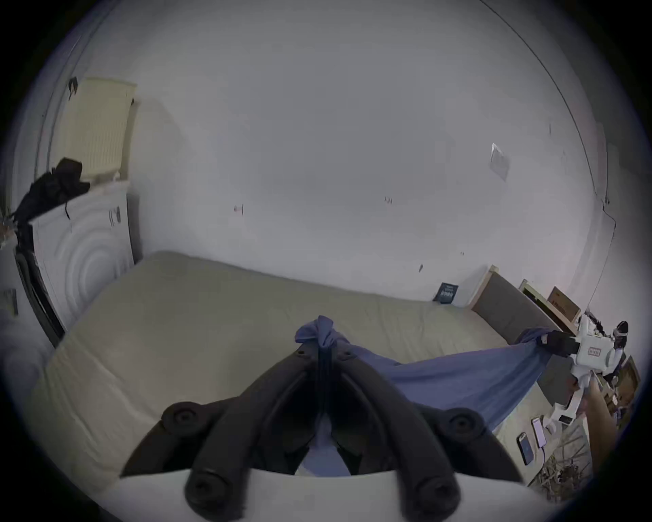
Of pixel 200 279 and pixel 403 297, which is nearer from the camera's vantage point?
pixel 200 279

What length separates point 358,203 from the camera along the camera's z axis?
2.664 ft

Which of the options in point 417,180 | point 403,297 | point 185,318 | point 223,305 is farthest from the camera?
point 403,297

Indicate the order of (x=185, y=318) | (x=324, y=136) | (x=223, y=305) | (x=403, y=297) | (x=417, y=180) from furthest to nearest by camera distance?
(x=403, y=297) → (x=417, y=180) → (x=324, y=136) → (x=223, y=305) → (x=185, y=318)

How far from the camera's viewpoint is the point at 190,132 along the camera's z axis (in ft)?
1.896

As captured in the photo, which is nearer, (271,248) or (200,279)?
(200,279)

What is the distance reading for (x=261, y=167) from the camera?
703 millimetres

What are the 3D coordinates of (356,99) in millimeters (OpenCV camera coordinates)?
(124, -670, 604)

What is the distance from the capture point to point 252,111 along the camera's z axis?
1.933ft

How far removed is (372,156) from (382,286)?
0.662 m

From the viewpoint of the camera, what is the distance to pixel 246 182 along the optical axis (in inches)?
28.42

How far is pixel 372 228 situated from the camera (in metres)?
0.869

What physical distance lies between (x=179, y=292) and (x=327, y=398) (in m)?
0.721

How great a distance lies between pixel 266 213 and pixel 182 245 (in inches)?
19.28

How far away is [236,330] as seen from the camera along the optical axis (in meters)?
0.525

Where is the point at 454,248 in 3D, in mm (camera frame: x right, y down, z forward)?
(751, -76, 969)

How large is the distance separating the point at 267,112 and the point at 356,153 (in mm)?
408

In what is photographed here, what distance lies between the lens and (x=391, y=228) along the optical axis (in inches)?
34.54

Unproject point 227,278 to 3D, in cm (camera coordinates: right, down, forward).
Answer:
(-42.0, 6.9, 74.6)

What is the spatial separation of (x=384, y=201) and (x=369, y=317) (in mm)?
513

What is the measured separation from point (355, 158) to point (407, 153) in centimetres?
24.6

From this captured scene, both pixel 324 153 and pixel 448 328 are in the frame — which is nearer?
pixel 324 153

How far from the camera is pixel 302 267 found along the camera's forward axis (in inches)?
36.16
